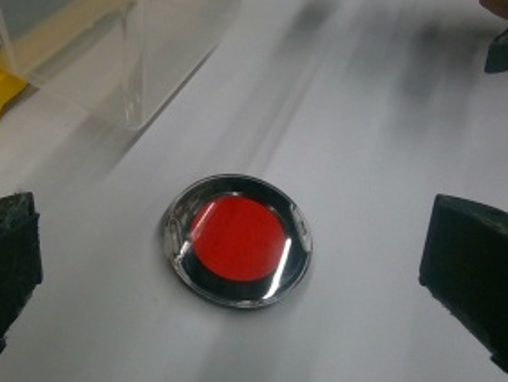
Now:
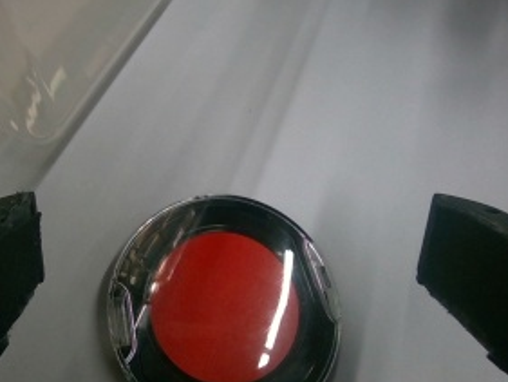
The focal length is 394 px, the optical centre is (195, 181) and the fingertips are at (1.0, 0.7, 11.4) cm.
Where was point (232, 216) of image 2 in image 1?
[245, 187]
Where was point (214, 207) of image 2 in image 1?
[234, 181]
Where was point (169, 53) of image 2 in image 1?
[208, 89]
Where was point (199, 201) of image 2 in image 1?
[224, 177]
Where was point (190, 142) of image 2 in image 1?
[219, 146]
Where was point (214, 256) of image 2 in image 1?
[232, 210]
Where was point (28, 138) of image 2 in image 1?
[123, 124]
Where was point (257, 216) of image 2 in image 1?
[262, 189]
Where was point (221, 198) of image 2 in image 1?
[239, 176]
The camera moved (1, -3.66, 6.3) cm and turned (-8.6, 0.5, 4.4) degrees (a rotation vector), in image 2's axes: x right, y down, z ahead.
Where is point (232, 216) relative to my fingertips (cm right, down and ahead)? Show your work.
In image 1: (245, 187)
Lens distortion: small
With the camera's turn undone = (245, 187) rotated by (8.6, -0.5, -4.4) degrees = (240, 124)
Parallax in y = 124 − 216 = -92 px
Pixels from centre = 124 − 181 = -57 px
Depth = (focal length × move down − pixels from centre × move ahead) ÷ parallax = (394 × (-3.66) − (-57) × 6.3) ÷ (-92) = (-1442.04 − (-359.1)) ÷ (-92) = -1082.94 ÷ (-92) = 11.8 cm
Right of the camera = (x − centre x) × depth ÷ focal length = (232 − 195) × 11.8 ÷ 394 = 1.1 cm
Down from the camera = (y − centre y) × depth ÷ focal length = (216 − 181) × 11.8 ÷ 394 = 1.0 cm
From the fingertips = (right, down, depth) − fingertips = (1.1, 1.0, 11.8) − (1.0, 0.7, 11.4) = (0.1, 0.3, 0.4) cm
Would closing now pinch that exact spot? yes
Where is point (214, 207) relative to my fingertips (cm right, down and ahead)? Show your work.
In image 1: (234, 181)
Lens distortion: small
With the camera's turn undone = (234, 181) rotated by (8.6, -0.5, -4.4) degrees = (229, 119)
Parallax in y = 119 − 207 = -88 px
Pixels from centre = 119 − 181 = -62 px
Depth = (focal length × move down − pixels from centre × move ahead) ÷ parallax = (394 × (-3.66) − (-62) × 6.3) ÷ (-88) = (-1442.04 − (-390.6)) ÷ (-88) = -1051.44 ÷ (-88) = 11.9 cm
Right of the camera = (x − centre x) × depth ÷ focal length = (214 − 195) × 11.9 ÷ 394 = 0.6 cm
Down from the camera = (y − centre y) × depth ÷ focal length = (207 − 181) × 11.9 ÷ 394 = 0.8 cm
From the fingertips = (right, down, depth) − fingertips = (0.6, 0.8, 11.9) − (1.0, 0.7, 11.4) = (-0.4, 0.1, 0.5) cm
Would closing now pinch that exact spot? maybe
